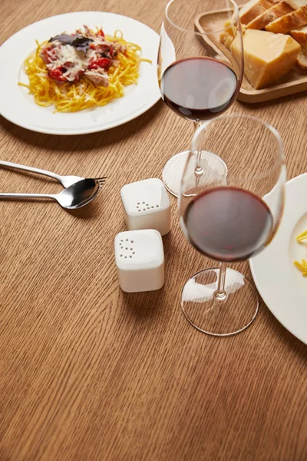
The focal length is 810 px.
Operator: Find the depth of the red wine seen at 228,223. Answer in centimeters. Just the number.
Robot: 77.4
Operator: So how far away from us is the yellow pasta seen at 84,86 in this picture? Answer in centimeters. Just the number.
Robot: 110.5
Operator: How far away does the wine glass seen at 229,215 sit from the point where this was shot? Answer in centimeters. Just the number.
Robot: 77.7
